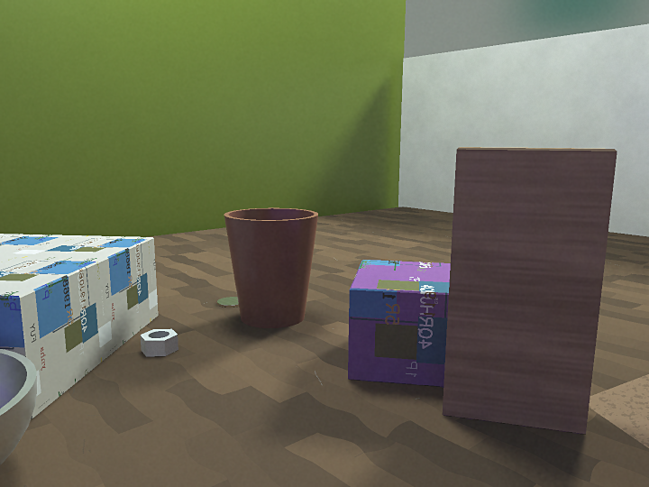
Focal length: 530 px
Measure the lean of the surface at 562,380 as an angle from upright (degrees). 0 degrees
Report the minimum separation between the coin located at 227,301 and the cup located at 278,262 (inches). 0.6 inches
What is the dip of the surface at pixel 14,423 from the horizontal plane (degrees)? 82 degrees
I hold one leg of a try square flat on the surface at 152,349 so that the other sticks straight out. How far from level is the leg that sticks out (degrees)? 0 degrees
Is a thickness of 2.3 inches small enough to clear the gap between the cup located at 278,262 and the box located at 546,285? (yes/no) Yes
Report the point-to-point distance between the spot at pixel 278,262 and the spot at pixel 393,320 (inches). 4.0 inches
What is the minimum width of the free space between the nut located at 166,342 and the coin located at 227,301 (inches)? 3.1 inches
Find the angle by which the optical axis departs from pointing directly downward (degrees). 79 degrees
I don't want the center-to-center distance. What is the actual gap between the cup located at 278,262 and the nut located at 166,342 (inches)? 2.1 inches
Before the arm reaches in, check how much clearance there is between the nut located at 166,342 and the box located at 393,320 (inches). 4.2 inches
